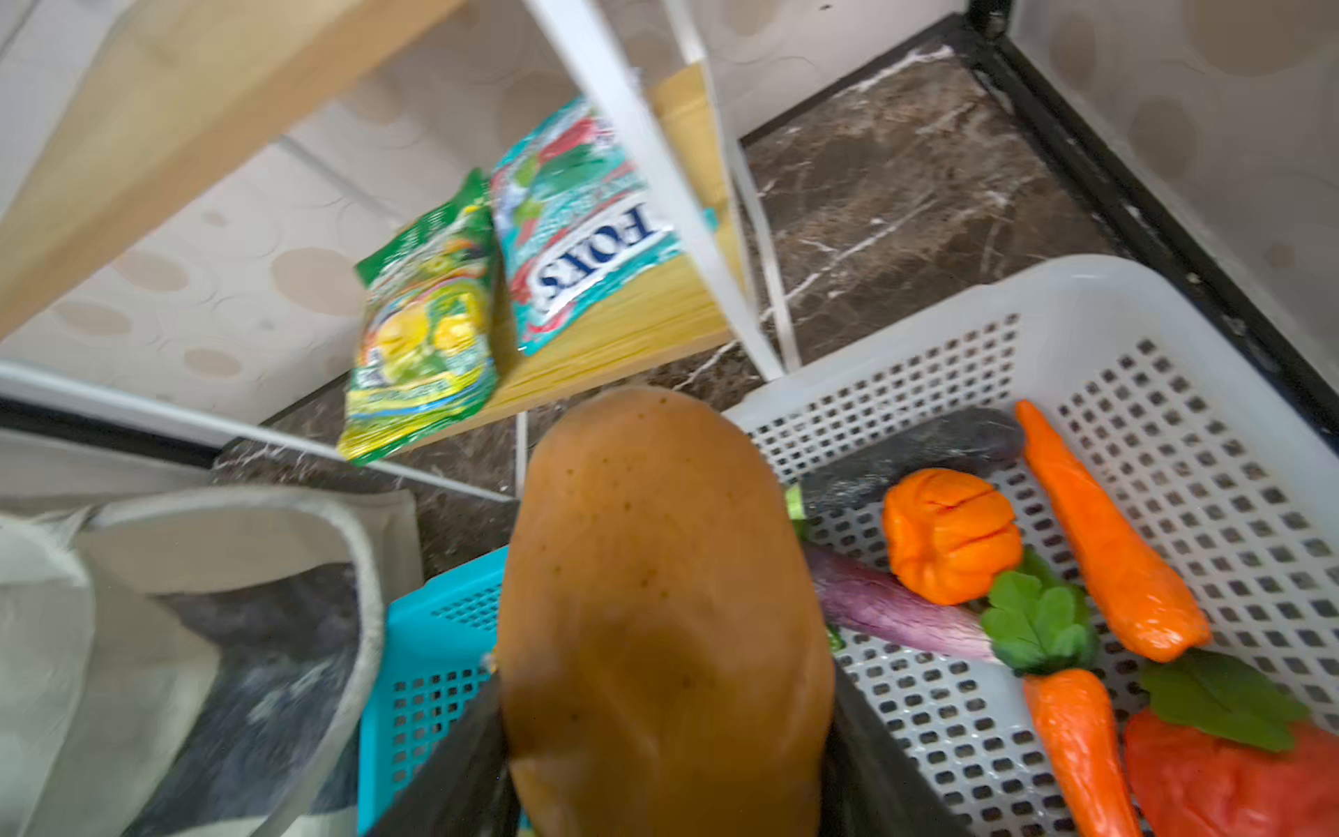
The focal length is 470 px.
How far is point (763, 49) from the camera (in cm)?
46.0
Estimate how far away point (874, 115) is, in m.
0.441
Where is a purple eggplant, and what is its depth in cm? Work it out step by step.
Location: (867, 602)
Endpoints: (885, 640), (906, 589)
Apparent span = √((906 − 885)² + (640 − 589)²) = 55 px
Real span ≈ 3.1 cm
Distance = focal length × real span ÷ apparent span = 470 × 3.1 ÷ 55 = 26.5 cm
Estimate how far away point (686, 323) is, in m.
0.252
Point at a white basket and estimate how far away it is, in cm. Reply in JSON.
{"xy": [1085, 338], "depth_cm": 25.3}
